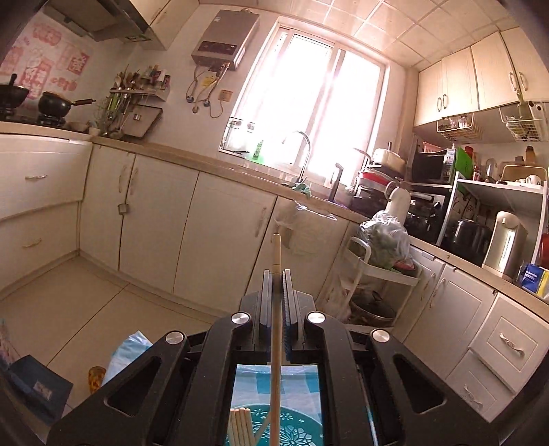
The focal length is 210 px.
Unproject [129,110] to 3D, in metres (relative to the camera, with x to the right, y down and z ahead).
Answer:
(-1.061, -0.835, 1.129)

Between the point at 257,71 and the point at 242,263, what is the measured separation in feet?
4.65

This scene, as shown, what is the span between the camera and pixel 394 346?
0.05 meters

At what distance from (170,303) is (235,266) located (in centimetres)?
45.9

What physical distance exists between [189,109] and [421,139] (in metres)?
1.82

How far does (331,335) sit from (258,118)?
157.2cm

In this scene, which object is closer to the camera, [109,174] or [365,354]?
[365,354]

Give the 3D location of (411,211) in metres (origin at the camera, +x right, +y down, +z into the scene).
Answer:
(0.936, -0.076, 1.203)

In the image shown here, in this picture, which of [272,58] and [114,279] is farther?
[272,58]

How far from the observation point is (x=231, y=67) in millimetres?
1205

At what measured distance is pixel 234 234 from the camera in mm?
946

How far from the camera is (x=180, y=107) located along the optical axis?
1.28m

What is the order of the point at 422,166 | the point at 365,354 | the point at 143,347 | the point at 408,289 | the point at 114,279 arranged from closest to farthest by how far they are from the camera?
1. the point at 365,354
2. the point at 143,347
3. the point at 408,289
4. the point at 114,279
5. the point at 422,166

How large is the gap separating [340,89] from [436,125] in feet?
2.70

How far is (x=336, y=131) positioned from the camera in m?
1.47

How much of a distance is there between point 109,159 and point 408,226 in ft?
5.87

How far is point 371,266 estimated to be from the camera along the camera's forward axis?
2.406 feet

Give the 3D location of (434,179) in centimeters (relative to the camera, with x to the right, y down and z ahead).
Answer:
(106.9, -28.9, 107.3)

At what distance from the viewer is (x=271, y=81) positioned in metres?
1.37

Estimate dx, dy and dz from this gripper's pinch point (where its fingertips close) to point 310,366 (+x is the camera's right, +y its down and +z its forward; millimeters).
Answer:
(87, 295, 267)

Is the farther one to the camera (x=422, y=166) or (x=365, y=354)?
(x=422, y=166)

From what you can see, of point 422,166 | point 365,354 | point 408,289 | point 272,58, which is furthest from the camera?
point 272,58

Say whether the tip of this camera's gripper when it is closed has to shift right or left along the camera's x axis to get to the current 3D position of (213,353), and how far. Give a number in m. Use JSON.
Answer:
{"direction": "left", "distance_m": 0.018}

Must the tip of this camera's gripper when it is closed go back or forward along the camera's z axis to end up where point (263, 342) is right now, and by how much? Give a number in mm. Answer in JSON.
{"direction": "back", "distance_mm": 66}

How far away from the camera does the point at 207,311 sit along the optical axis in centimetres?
102.9

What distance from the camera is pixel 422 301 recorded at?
724mm

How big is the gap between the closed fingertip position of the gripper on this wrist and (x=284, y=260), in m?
0.84
